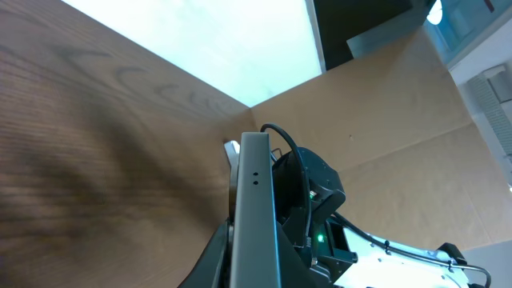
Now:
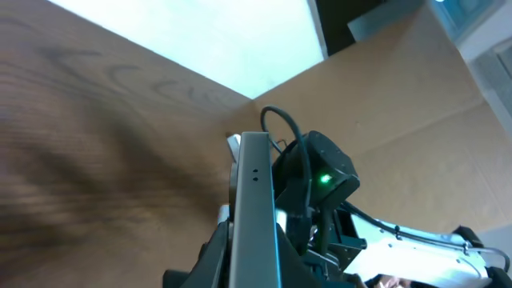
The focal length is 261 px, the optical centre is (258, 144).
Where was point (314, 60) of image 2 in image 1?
[312, 73]
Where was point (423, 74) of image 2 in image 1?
[416, 94]
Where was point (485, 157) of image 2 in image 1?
[471, 177]
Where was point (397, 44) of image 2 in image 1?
[392, 64]
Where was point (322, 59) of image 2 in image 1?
[319, 73]
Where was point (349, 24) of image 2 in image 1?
[348, 41]
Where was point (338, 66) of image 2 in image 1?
[335, 80]
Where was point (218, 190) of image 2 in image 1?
[212, 194]
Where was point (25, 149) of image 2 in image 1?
[33, 142]
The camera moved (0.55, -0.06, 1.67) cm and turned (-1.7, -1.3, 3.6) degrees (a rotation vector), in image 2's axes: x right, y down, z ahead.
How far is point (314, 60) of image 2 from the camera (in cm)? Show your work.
Same point in image 1: (312, 73)
Lens distortion: small
With the camera's turn undone = (312, 73) rotated by (1.7, 1.3, -3.6) degrees = (314, 61)
Disparity in y = 61 − 60 = 1 px, too small to triangulate
Depth by eye ≈ 105.3 cm
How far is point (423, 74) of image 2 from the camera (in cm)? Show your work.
Same point in image 1: (416, 94)
Lens distortion: small
With the camera's turn undone = (416, 94) rotated by (1.7, 1.3, -3.6) degrees = (422, 75)
Disparity in x = 422 − 423 = -1 px, too small to triangulate
Depth by eye ≈ 94.2 cm
